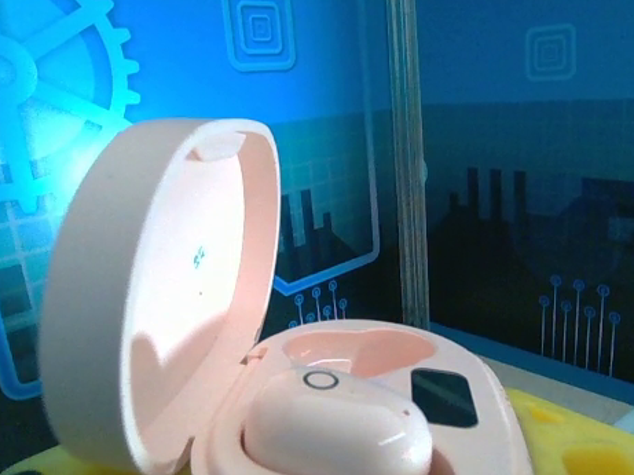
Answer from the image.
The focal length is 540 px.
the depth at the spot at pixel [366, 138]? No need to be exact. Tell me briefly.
Looks like 91 centimeters.
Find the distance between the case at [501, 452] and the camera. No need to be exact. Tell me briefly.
Looks like 6 centimeters.
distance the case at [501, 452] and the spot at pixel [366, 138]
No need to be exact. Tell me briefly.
That's roughly 87 centimeters.
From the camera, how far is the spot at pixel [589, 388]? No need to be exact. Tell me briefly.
77 centimeters, roughly.
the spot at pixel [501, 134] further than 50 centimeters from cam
Yes
